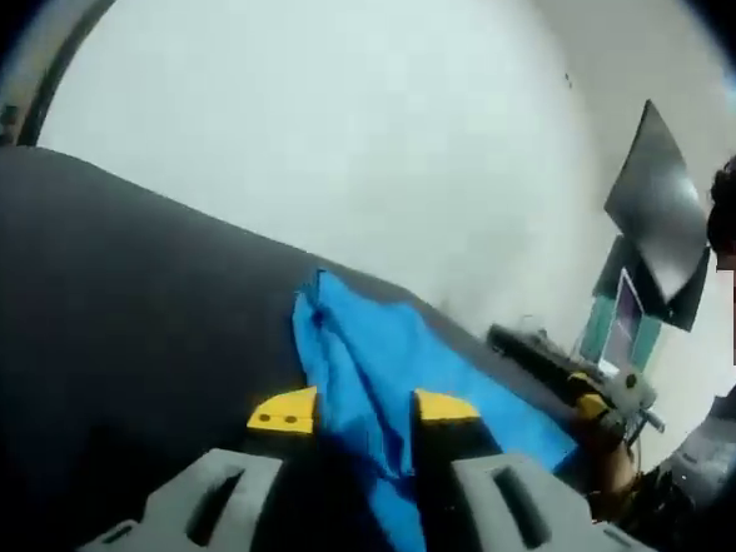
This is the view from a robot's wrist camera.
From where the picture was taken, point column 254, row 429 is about 7.2 centimeters away.
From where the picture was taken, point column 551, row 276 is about 136.1 centimeters away.
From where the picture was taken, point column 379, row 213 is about 71.5 centimeters away.
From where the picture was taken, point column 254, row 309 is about 23.1 centimeters away.
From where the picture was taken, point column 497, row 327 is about 126.8 centimeters away.
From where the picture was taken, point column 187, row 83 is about 35.1 centimeters away.
